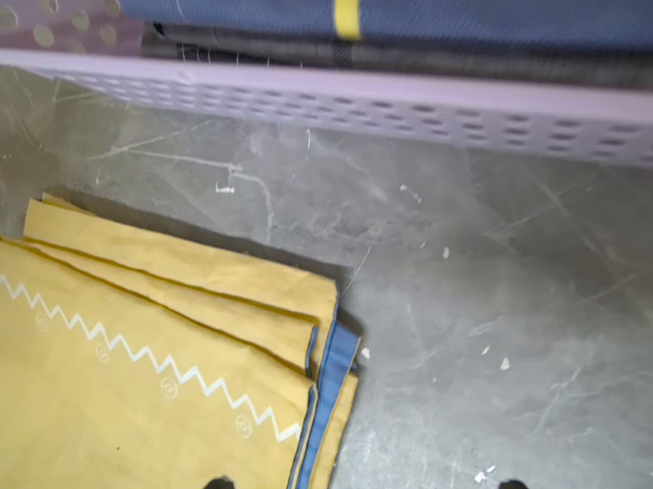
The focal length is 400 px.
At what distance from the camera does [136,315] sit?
243 mm

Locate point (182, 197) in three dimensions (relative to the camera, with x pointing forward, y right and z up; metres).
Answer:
(0.253, -0.085, 0.026)

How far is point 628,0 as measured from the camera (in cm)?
11.5

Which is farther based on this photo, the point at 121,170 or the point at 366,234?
the point at 121,170

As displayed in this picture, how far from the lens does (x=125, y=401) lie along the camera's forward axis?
0.248m

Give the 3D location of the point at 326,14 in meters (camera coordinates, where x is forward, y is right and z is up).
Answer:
(0.155, 0.001, 0.079)

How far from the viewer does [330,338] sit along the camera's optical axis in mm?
200

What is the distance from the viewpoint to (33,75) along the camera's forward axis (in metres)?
0.309

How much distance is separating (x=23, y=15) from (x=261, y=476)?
0.242m

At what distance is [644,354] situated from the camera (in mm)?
153

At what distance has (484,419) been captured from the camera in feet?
0.581

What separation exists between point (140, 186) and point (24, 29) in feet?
0.286

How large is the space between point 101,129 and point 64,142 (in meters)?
0.034

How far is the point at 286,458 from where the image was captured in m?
0.203

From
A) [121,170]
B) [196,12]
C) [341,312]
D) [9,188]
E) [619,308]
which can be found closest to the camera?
[619,308]

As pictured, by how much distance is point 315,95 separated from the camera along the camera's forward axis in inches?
5.20

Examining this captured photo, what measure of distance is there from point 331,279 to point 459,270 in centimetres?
6.2

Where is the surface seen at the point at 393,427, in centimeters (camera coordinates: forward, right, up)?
(19.5, 3.4, -8.6)

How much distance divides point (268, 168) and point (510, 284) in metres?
0.137

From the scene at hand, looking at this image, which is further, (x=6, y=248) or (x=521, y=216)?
(x=6, y=248)

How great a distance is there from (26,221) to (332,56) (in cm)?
24.1

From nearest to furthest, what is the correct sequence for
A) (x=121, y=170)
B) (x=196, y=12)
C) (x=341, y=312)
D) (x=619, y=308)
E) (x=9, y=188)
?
(x=619, y=308) < (x=196, y=12) < (x=341, y=312) < (x=121, y=170) < (x=9, y=188)

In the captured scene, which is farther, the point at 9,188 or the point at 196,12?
the point at 9,188
